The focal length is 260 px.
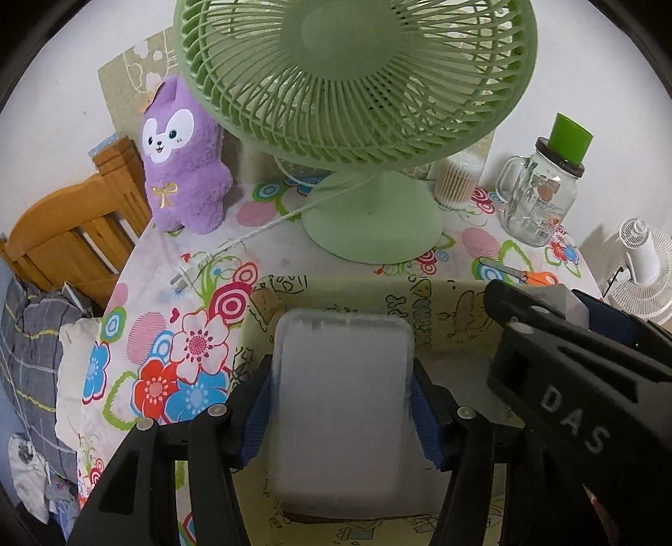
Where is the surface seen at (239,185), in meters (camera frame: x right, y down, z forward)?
(-0.157, -0.170, 0.360)

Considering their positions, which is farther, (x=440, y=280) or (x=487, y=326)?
(x=487, y=326)

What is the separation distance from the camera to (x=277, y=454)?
8.3 cm

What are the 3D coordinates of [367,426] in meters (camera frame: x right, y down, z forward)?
(0.011, 0.050, 0.087)

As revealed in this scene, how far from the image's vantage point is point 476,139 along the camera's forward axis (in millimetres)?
133

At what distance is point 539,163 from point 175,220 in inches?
18.23

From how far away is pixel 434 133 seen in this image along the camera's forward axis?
12.2 centimetres

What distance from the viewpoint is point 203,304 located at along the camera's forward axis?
24.2cm

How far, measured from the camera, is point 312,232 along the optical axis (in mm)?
287

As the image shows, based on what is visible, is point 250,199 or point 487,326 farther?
point 250,199

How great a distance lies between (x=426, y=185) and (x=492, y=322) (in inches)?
10.74

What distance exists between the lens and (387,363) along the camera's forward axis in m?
0.097

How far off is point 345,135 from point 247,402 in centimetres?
14.1

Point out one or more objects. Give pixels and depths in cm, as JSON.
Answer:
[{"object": "frosted plastic lid", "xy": [342, 414], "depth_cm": 8.9}]

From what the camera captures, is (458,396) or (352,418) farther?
(458,396)

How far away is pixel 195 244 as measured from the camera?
0.292 meters

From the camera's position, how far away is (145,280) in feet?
0.857

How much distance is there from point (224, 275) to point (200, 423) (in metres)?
0.224
